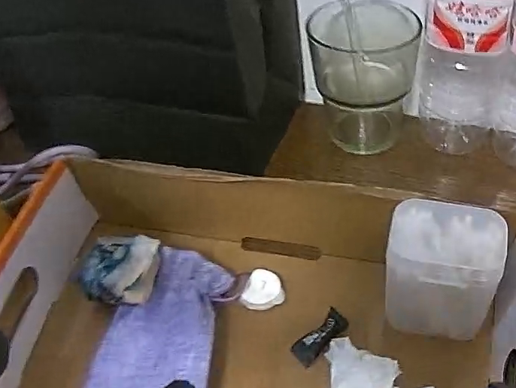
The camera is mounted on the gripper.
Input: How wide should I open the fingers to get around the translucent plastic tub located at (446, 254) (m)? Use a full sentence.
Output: Side to side, the width of the translucent plastic tub located at (446, 254) is about 0.06 metres.
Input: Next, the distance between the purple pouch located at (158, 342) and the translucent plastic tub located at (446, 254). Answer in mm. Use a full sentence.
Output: As the crow flies, the purple pouch located at (158, 342) to the translucent plastic tub located at (446, 254) is 181 millimetres.
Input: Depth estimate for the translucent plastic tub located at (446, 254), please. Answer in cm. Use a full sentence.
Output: Along the camera's viewing axis, the translucent plastic tub located at (446, 254) is 30 centimetres out.
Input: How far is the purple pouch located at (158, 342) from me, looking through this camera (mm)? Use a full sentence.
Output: Measured from the camera, the purple pouch located at (158, 342) is 332 millimetres away.
